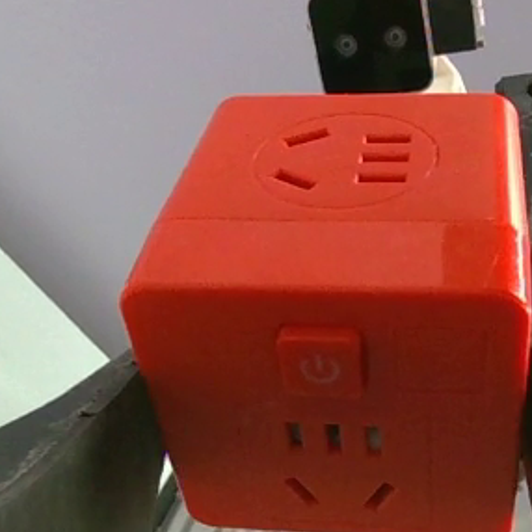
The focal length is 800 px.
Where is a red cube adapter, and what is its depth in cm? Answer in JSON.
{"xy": [328, 313], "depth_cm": 11.2}
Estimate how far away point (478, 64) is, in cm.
72.9
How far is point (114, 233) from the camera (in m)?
0.815
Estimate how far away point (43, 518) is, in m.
0.085
